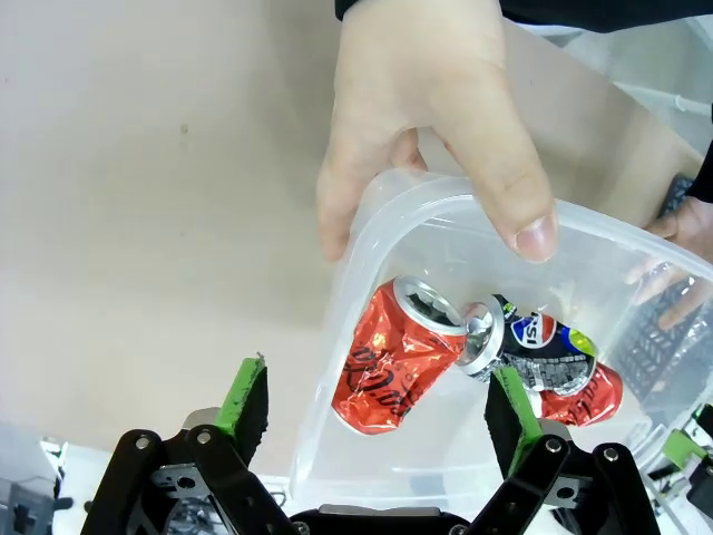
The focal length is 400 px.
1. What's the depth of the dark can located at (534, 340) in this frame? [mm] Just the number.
264
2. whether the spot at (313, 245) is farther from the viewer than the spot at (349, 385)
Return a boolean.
true
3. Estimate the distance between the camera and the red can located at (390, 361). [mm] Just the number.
239
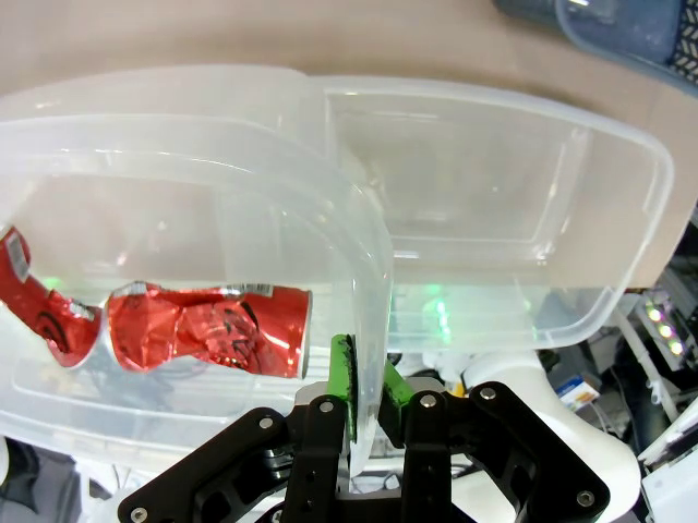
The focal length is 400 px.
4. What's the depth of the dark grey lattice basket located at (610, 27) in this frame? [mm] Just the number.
143
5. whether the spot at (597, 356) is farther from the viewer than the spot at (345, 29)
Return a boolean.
true
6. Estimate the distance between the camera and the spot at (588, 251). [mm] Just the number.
383
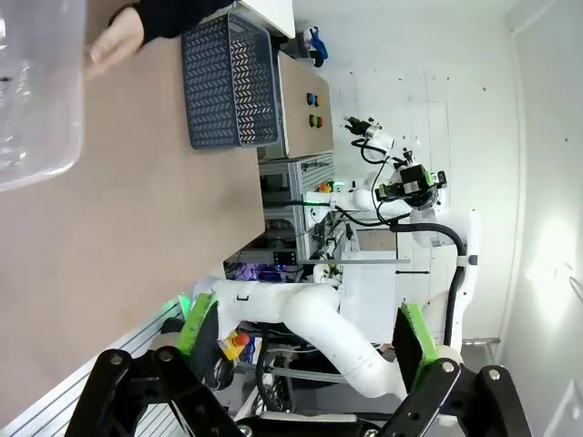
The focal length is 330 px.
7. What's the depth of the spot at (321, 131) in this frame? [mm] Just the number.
2494
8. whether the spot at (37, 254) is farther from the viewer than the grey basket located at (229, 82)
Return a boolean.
false
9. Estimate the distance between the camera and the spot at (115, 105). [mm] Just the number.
488
